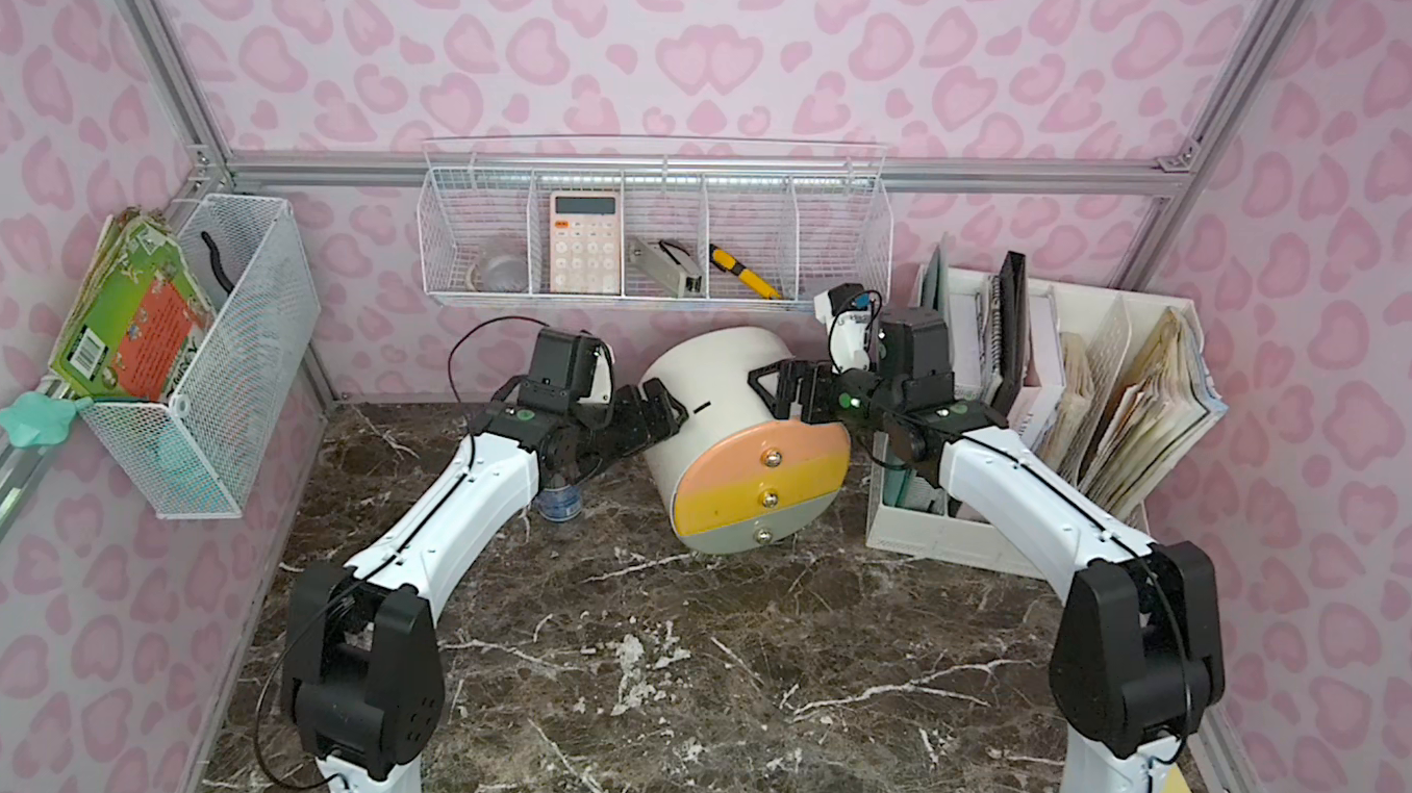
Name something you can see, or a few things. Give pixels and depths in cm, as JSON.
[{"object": "green red booklet", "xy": [139, 315], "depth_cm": 74.5}, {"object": "clear tape roll", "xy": [508, 273], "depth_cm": 99.8}, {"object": "grey stapler", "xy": [662, 260], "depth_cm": 102.2}, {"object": "pink white calculator", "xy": [583, 226], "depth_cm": 96.6}]
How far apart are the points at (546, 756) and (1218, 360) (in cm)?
93.9
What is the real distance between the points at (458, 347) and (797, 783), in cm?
59.0
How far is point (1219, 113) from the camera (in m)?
0.903
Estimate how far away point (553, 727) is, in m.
0.897
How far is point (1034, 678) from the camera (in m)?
0.929
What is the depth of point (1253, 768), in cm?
90.5
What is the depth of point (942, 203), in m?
1.030
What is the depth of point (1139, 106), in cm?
93.3
